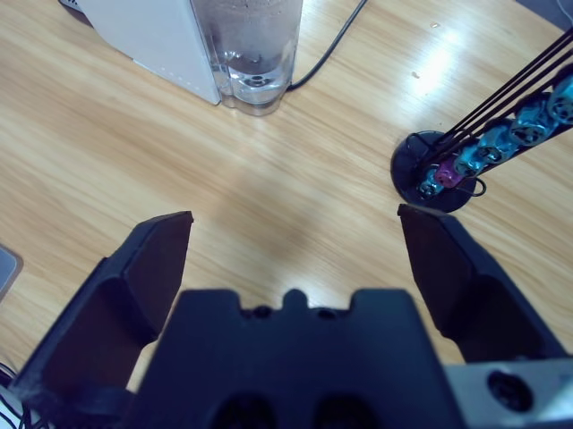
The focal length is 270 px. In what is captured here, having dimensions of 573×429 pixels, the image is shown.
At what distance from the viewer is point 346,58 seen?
14.40 inches

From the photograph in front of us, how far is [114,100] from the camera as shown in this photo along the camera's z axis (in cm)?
32.8

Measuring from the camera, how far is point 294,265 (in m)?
0.312

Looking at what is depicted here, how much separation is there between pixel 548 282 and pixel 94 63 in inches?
25.51

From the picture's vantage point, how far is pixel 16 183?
0.301 meters

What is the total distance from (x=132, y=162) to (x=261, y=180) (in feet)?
0.508

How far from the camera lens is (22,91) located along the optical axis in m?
0.320

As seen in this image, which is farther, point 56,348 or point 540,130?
point 540,130

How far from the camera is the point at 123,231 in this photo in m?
0.302

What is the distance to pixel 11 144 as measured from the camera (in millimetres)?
308

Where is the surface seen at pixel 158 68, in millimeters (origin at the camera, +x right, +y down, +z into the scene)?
(-166, -194, 322)

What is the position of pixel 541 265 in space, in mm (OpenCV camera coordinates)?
(319, 50, 336)

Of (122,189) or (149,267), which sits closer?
(149,267)

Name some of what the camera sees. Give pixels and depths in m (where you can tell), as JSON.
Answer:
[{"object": "cable", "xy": [332, 46]}, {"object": "tank", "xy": [246, 54], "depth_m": 0.243}]

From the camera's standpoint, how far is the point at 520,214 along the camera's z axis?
346 millimetres

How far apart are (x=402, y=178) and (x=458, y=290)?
281 mm

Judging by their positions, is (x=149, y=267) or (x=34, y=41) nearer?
(x=149, y=267)

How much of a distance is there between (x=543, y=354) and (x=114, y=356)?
106mm
